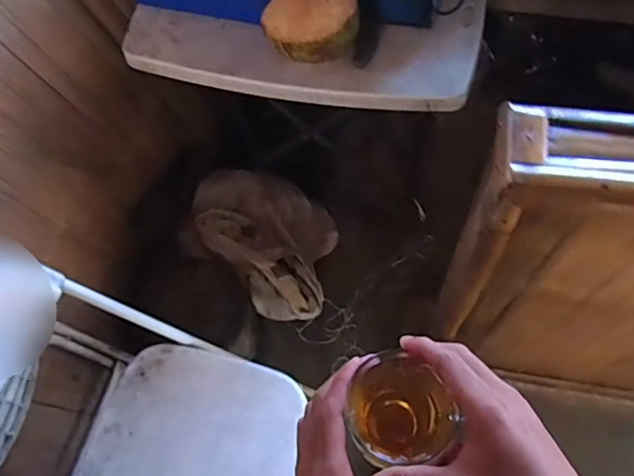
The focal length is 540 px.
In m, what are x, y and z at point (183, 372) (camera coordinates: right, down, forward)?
(-0.257, 0.262, 1.058)

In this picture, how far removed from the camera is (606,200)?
1.815ft

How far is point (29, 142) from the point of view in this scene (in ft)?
3.736

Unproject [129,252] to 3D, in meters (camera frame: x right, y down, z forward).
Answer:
(-0.468, 0.037, 1.379)

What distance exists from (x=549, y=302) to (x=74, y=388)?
40.99 inches

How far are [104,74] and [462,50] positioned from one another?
829 millimetres

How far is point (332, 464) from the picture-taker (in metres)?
0.365

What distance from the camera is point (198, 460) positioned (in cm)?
98.8

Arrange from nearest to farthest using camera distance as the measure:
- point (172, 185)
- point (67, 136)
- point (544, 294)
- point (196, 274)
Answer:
point (544, 294)
point (67, 136)
point (196, 274)
point (172, 185)

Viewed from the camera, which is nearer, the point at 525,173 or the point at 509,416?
the point at 509,416

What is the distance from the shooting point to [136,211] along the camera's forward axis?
4.665 feet

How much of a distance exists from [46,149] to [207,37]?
417 mm

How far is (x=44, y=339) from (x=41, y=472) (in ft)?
1.016

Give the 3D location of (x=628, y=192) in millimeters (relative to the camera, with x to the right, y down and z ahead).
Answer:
(324, -47, 539)

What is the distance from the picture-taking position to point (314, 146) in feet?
4.770

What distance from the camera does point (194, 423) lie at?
1.020m

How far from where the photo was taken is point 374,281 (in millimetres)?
1554

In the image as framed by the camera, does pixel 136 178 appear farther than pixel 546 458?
Yes

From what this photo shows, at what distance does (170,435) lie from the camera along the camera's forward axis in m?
1.018

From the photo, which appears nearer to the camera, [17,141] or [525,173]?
[525,173]

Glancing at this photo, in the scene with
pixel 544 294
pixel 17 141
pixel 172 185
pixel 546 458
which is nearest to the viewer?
pixel 546 458

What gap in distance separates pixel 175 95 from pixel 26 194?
53.3 centimetres

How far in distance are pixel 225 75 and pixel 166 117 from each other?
40.6cm
